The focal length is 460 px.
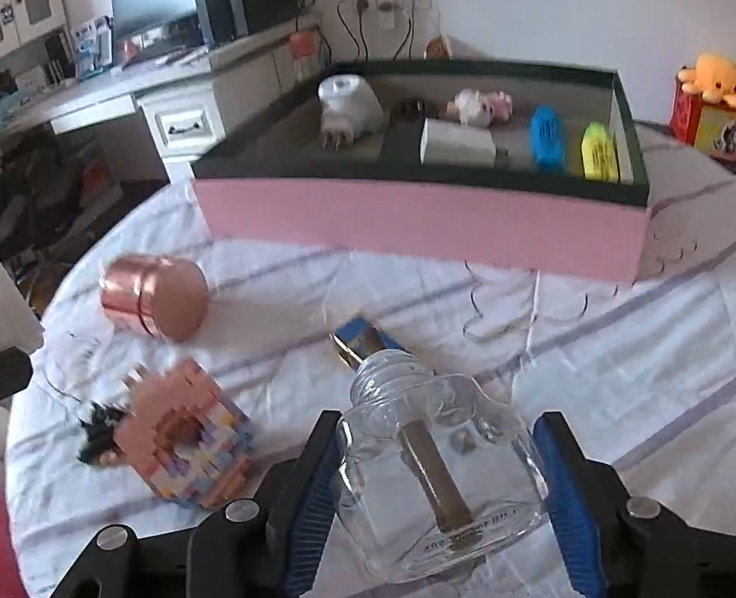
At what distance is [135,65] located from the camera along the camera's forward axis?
1.294 m

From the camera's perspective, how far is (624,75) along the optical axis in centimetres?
100.3

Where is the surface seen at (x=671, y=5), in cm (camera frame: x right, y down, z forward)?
(74.6, -78.0, 81.0)

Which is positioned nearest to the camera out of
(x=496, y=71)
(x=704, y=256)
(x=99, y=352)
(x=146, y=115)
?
(x=704, y=256)

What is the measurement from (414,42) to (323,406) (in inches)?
50.60

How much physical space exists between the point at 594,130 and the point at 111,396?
1.204 ft

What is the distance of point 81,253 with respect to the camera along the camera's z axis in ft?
5.675

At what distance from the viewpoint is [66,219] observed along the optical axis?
4.810ft

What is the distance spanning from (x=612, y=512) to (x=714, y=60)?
118.8 centimetres

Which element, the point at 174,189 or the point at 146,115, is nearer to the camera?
the point at 174,189

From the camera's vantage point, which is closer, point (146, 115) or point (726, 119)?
point (726, 119)

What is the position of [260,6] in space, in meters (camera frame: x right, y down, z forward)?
(-0.317, -0.776, 1.028)

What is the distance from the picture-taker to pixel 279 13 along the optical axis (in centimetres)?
111.0

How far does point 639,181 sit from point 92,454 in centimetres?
29.1

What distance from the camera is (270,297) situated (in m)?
0.244

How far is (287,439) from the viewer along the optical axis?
0.580ft

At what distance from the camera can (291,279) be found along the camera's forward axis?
0.831 feet

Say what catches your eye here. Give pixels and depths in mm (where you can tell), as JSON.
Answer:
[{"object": "rose-gold canister", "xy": [155, 297], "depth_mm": 210}, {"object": "pink box", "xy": [418, 216], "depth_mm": 233}, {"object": "pink brick model", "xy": [188, 446], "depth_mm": 154}, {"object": "clear glass bottle", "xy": [437, 461]}]
